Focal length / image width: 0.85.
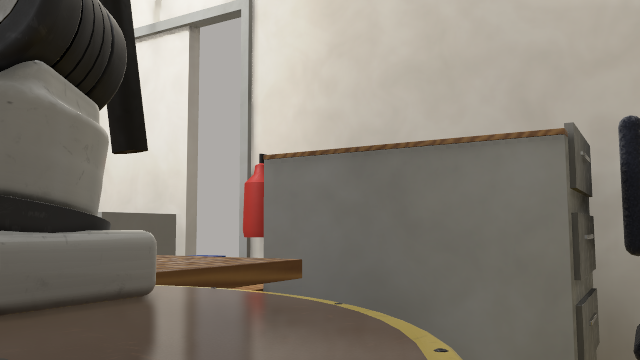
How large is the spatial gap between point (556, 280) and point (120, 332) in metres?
1.728

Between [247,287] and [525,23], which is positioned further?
[525,23]

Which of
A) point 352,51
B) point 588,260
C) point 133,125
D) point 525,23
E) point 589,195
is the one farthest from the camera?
point 352,51

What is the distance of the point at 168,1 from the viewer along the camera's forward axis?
4448mm

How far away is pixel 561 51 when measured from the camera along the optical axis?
2.883 meters

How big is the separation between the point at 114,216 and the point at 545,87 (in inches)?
96.13

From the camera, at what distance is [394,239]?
2036mm

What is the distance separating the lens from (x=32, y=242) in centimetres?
31.9

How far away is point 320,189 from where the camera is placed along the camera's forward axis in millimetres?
2217

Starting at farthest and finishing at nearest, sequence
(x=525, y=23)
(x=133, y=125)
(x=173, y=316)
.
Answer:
(x=525, y=23)
(x=133, y=125)
(x=173, y=316)

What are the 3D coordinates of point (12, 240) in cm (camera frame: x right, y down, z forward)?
(-17.4, 3.4, 31.0)

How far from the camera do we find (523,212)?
1.810 m

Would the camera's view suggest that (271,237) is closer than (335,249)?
No

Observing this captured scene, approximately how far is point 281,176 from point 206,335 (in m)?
2.077

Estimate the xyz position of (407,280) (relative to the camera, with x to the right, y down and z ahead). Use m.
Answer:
(0.319, 0.366, 1.998)

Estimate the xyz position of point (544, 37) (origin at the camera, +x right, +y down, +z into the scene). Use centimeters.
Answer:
(120.1, -76.2, 293.2)

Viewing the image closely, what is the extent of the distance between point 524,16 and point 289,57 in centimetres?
154.6

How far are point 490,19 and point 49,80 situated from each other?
3.071 meters

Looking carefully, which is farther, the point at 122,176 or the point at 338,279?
the point at 122,176

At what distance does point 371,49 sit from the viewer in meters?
3.462

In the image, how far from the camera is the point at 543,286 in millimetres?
1761

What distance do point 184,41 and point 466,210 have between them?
3121 millimetres

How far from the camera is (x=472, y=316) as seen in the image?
6.131 feet
